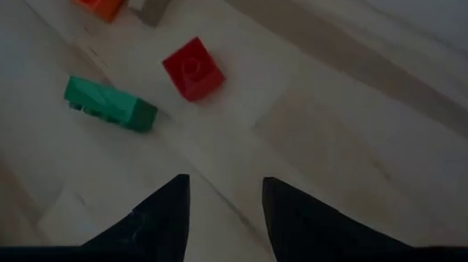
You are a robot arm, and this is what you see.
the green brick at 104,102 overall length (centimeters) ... 7.0
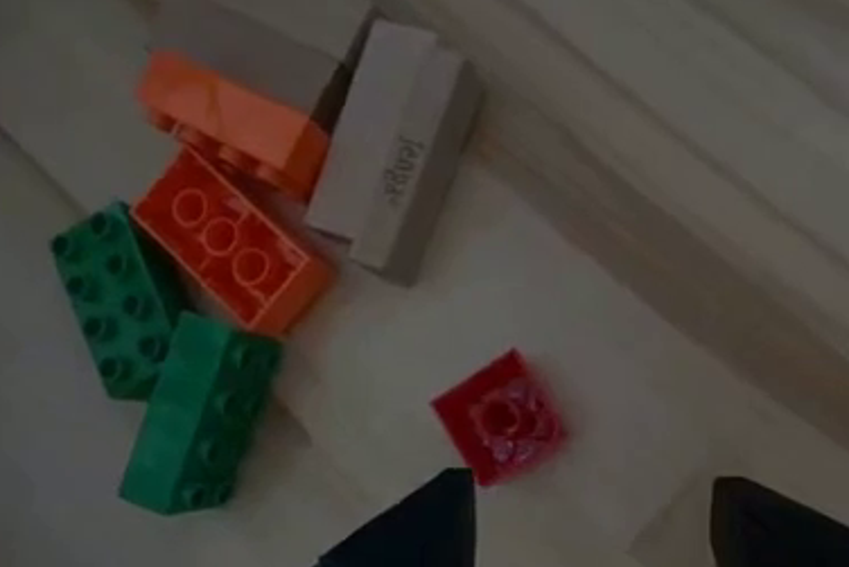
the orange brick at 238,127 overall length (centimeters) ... 6.7
